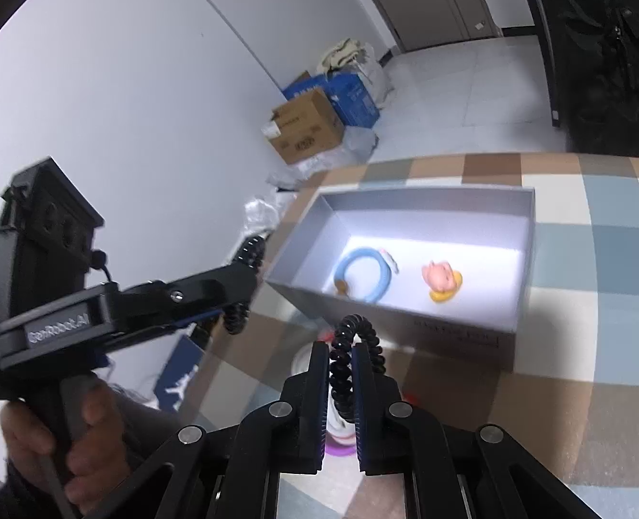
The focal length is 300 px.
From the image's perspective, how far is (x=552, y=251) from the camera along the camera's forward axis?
17.0cm

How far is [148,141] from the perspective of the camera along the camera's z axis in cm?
85.3

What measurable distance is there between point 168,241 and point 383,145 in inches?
37.10

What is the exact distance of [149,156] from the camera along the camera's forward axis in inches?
34.06

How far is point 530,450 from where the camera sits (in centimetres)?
10.8

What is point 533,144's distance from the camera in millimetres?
754

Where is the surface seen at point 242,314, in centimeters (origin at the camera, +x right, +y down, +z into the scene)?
(-4.1, 2.8, 15.0)

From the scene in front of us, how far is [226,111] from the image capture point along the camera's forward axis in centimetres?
106.3

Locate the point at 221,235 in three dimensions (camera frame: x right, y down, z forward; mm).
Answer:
(-385, -96, 1112)

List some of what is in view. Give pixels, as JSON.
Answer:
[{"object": "light blue bracelet", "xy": [363, 274]}]

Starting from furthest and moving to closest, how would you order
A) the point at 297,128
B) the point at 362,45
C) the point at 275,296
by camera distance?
the point at 362,45 → the point at 297,128 → the point at 275,296

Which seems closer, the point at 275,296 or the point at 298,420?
the point at 298,420

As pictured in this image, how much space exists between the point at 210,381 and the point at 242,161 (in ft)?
3.411

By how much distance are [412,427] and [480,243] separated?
186mm

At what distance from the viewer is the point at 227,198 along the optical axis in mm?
1117

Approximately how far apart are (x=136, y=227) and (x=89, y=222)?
2.722ft

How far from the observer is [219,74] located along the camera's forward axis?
1005 millimetres

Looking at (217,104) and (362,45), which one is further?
(362,45)
